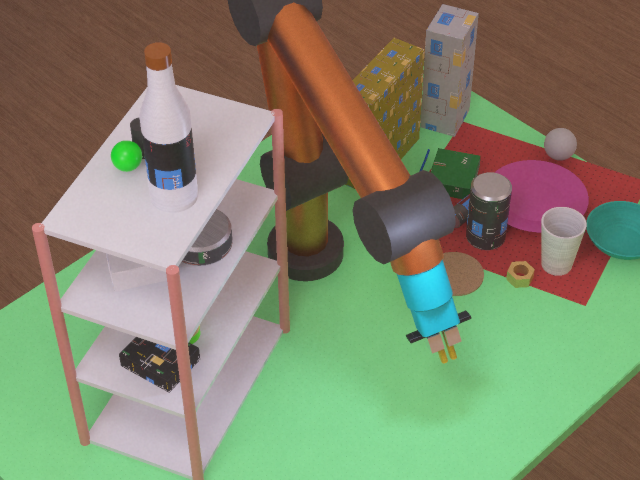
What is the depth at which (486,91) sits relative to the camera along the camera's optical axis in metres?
3.97

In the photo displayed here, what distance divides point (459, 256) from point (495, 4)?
2136 mm

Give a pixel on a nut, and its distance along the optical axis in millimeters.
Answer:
(522, 269), 2244 millimeters

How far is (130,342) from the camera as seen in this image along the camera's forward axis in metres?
1.92

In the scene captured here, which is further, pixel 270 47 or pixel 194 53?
pixel 194 53

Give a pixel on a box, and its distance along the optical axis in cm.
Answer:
(155, 362), 189.6 cm

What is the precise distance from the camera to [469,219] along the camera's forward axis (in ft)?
7.42

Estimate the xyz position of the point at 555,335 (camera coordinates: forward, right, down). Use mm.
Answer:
(2161, 367, 149)

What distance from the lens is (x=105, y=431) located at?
2.03 meters

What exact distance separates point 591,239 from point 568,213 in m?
0.07

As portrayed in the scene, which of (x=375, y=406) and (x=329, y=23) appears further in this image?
(x=329, y=23)

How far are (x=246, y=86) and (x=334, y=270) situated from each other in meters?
1.82

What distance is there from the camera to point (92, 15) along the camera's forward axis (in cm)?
422.3

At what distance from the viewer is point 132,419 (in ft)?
6.71

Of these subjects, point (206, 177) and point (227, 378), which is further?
point (227, 378)

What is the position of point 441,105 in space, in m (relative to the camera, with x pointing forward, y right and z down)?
(2.439, 0.214, -0.237)

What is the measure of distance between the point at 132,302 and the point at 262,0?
0.46m

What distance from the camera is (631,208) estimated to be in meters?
2.31

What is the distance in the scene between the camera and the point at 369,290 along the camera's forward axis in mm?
2228
